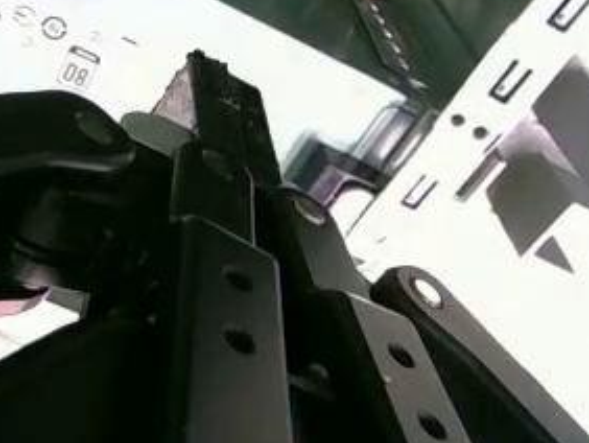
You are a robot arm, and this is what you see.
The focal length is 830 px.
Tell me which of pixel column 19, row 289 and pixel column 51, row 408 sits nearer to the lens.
pixel column 51, row 408
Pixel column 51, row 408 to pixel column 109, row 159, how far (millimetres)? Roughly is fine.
roughly 40 millimetres
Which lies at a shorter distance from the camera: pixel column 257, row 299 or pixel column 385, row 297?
pixel column 257, row 299
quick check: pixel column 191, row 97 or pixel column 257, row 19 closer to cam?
pixel column 191, row 97
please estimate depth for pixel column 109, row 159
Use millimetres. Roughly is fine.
roughly 105 millimetres
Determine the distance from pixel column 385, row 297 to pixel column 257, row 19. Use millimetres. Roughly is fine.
roughly 114 millimetres
